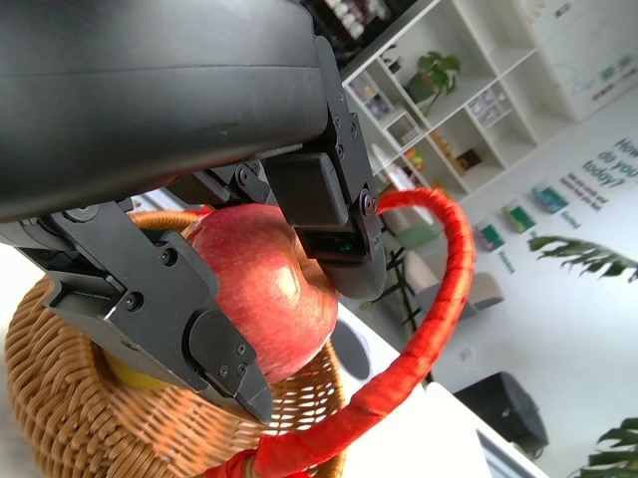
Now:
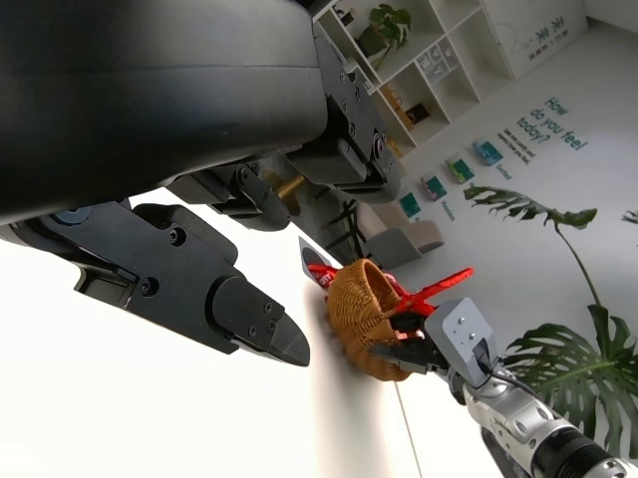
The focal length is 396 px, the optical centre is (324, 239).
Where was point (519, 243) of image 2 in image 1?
[595, 301]
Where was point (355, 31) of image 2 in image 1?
[403, 78]
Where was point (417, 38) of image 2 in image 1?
[467, 83]
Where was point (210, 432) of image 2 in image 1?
out of view
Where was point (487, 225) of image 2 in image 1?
[558, 281]
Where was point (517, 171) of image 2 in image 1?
[587, 219]
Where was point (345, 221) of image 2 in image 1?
[392, 272]
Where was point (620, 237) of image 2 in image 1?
out of view
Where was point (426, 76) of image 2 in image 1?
[477, 120]
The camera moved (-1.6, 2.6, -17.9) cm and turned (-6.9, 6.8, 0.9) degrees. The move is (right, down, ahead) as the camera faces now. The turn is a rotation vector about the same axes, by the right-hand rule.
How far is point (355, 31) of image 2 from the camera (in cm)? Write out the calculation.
Same point in image 1: (403, 78)
Lens distortion: small
Without the rotation = (403, 78) rotated by (6.9, -6.8, -0.9) degrees = (355, 22)
Shift in y = 22 - 31 = -9 px, too small to triangulate
Estimated depth ≈ 351.1 cm
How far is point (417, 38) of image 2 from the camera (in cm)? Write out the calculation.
Same point in image 1: (467, 83)
Lens distortion: small
Without the rotation = (467, 83) rotated by (6.9, -6.8, -0.9) degrees = (419, 30)
Shift in y = 30 - 38 = -8 px, too small to triangulate
Estimated depth ≈ 362.2 cm
